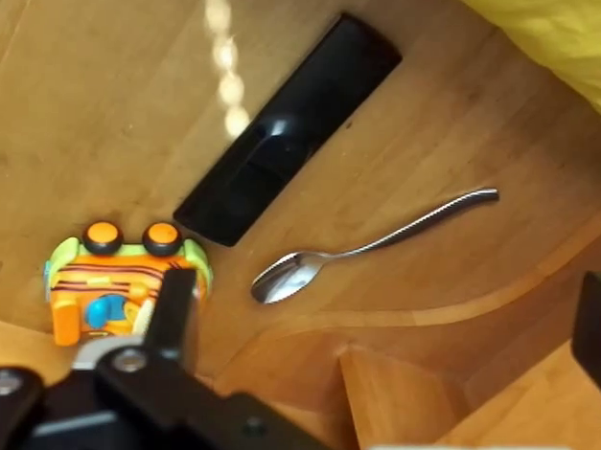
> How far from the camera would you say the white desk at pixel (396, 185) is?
not in this picture
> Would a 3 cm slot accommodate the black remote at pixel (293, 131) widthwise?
nope
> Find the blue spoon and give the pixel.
not found
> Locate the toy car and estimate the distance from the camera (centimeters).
(121, 282), 50.0 cm
